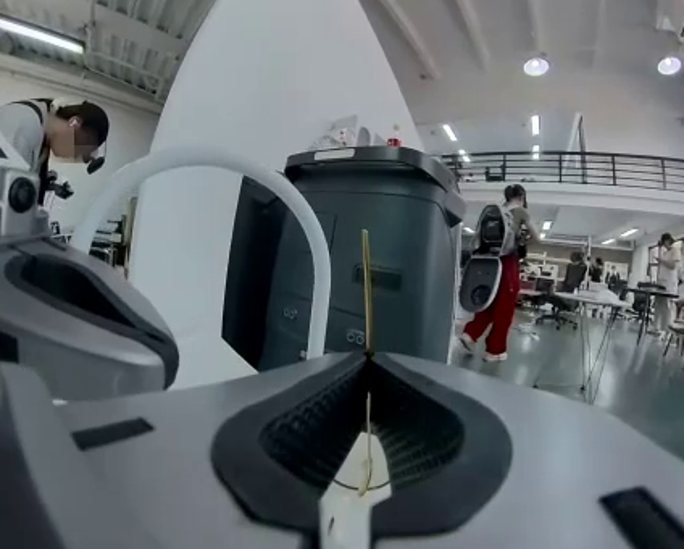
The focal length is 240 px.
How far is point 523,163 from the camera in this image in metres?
3.951

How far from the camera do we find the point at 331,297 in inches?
25.49

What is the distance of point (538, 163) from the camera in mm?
3742

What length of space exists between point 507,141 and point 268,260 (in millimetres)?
6051

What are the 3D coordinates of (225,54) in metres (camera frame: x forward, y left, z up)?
(0.463, 0.331, 0.558)

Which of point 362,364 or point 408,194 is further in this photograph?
point 408,194

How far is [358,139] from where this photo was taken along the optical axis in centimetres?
182.3

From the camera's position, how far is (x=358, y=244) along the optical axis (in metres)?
0.605

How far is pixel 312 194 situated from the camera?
0.701 m

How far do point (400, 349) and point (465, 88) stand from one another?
6111 mm

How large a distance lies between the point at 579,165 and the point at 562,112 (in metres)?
1.237

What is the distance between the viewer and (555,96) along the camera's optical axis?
3.028 meters

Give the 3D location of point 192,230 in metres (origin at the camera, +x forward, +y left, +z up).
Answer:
(0.556, 0.369, 0.099)

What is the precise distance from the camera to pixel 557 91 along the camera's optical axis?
2.943 meters

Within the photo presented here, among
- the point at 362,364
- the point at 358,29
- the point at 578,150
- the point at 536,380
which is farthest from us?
the point at 578,150

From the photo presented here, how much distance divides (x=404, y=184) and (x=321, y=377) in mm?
557

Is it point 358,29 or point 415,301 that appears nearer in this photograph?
point 415,301
